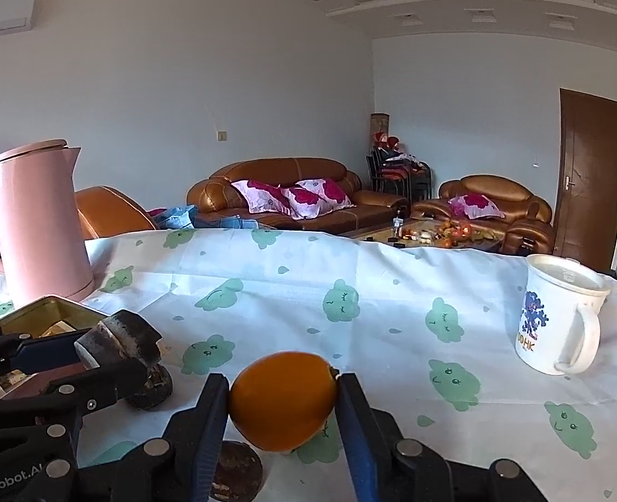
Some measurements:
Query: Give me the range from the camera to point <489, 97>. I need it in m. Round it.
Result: Somewhere near 3.45 m.
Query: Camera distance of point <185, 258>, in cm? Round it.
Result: Roughly 45 cm.
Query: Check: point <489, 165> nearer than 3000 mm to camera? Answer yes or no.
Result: No
